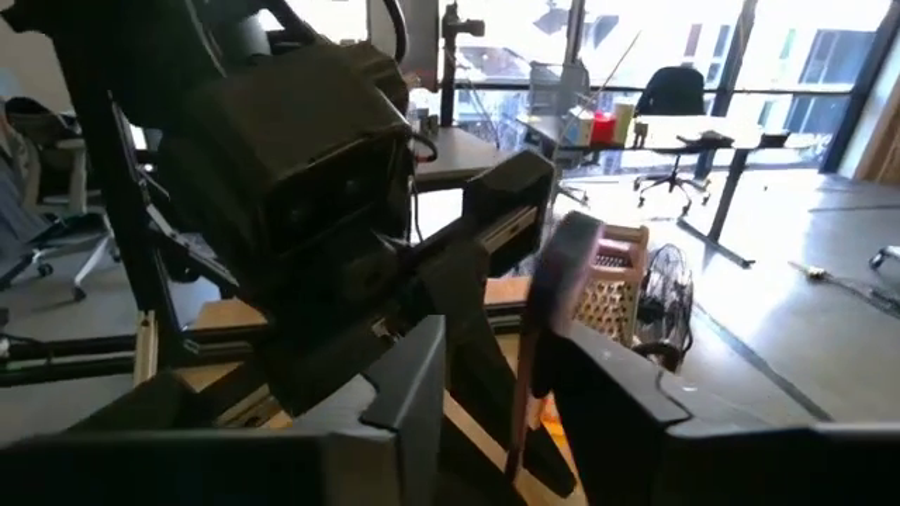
Measured from the fingertips, the thin reddish handle at (521, 401) is 0.019 m away.
